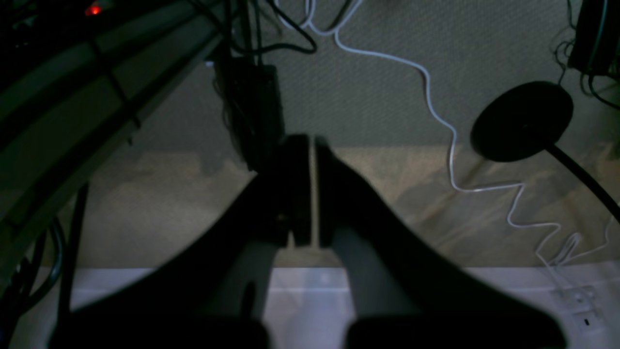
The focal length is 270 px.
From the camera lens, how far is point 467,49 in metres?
0.518

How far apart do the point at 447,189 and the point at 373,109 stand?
0.341 metres

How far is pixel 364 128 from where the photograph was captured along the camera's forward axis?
2.041 ft

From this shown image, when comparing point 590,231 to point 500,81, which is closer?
point 500,81

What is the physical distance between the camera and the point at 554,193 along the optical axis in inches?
29.68

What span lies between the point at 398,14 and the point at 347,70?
5.10 inches

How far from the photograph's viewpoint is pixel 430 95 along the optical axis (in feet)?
1.887

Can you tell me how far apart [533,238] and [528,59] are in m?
0.642

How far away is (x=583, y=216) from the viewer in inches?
32.09

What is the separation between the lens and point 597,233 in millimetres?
863

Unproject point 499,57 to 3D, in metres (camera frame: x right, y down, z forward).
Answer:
(0.381, -0.237, 0.532)

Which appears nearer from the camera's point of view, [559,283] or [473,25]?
[473,25]

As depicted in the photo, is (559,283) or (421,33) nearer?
(421,33)

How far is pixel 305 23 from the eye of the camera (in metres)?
0.486

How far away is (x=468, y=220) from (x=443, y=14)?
0.605 metres

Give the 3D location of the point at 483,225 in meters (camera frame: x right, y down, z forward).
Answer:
(0.547, 0.160, 0.839)

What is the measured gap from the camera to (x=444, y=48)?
1.695 ft

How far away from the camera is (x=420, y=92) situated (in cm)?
56.9

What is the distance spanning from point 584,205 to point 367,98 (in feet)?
2.542

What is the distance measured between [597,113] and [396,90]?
19.22 inches

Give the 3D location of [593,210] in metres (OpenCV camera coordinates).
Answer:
(0.868, 0.109, 0.801)
